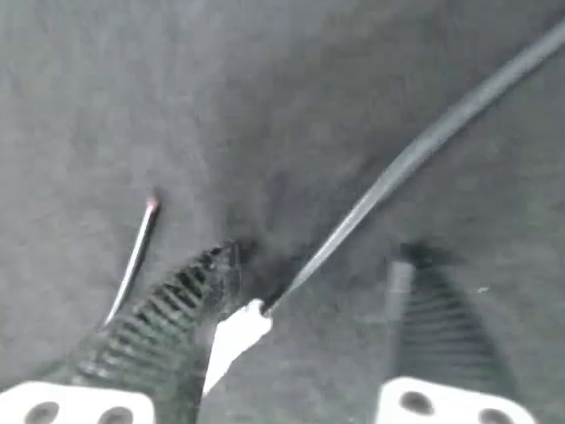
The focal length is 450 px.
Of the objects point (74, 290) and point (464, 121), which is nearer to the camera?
point (464, 121)

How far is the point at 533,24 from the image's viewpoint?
0.090m

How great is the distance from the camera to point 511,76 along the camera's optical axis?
0.095 metres

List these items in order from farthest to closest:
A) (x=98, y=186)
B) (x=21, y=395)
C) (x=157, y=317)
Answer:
(x=98, y=186) → (x=157, y=317) → (x=21, y=395)

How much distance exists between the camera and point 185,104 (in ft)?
0.344

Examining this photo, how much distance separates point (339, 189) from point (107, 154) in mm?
59

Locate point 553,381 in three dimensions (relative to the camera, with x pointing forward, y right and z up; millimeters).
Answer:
(129, 75, -47)

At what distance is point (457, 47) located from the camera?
0.306 ft

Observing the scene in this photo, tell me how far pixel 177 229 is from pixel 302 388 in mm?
63

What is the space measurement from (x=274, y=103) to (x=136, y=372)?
0.205ft

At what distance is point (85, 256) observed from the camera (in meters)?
0.128

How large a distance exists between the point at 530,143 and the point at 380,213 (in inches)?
1.41

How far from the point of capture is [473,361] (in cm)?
8.4

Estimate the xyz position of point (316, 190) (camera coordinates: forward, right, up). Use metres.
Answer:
(0.111, 0.008, 0.005)

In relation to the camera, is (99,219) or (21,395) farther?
(99,219)

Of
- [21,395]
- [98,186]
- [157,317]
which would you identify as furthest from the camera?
[98,186]

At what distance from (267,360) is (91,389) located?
0.069 meters

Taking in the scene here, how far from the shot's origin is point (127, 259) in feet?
0.416

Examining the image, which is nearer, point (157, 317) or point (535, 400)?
point (157, 317)

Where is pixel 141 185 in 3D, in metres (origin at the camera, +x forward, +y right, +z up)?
(0.116, -0.037, 0.007)

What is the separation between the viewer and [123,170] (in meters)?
0.115

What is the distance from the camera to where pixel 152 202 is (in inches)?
4.62
